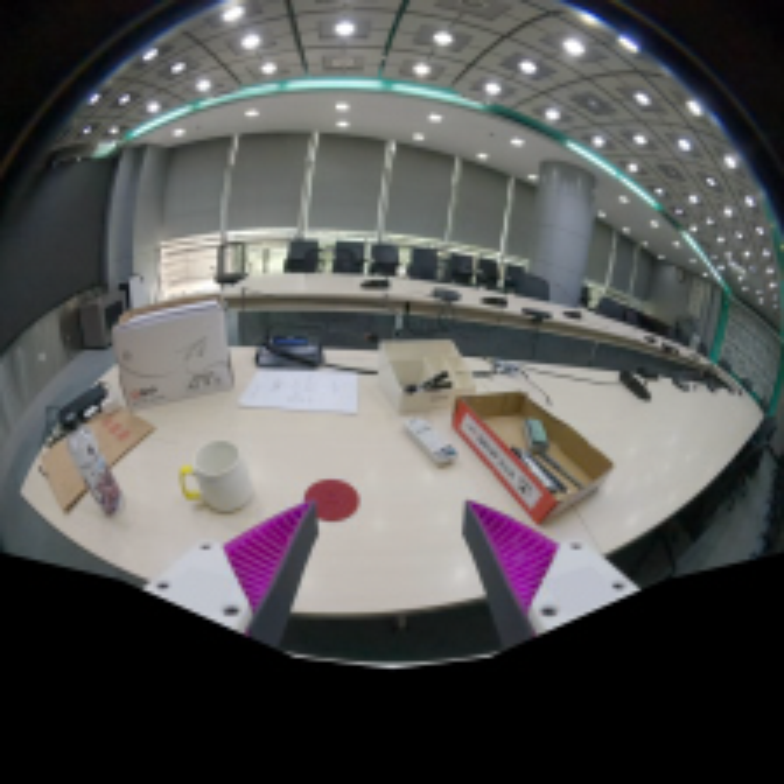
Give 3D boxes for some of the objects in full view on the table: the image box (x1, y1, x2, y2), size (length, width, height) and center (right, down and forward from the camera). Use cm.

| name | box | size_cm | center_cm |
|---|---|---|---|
| white mug | [178, 441, 252, 511] | [11.4, 9.9, 8.6] | [-28.3, 14.3, 40.7] |

